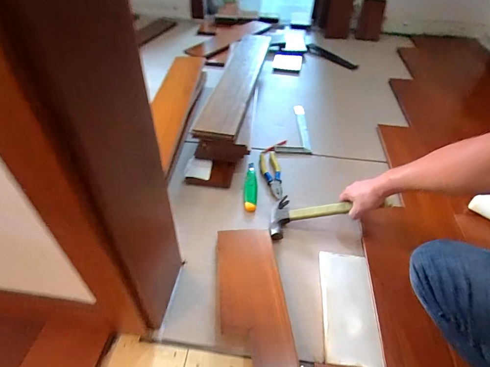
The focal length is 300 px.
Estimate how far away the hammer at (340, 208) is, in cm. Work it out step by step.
Edge pixels: (269, 234), (352, 203)
Real size parallel to the image plane ≈ 22.0 cm
Size in the image = √((352 - 269)² + (234 - 203)²) = 89 px
Distance from the camera = focal length · real size / size in the image = 300 · 22.0 / 89 = 74.2 cm
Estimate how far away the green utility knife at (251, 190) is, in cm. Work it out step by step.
Edge pixels: (250, 163), (250, 212)
Real size parallel to the image plane ≈ 13.9 cm
Size in the image = 212 - 163 = 49 px
Distance from the camera = focal length · real size / size in the image = 300 · 13.9 / 49 = 85.1 cm
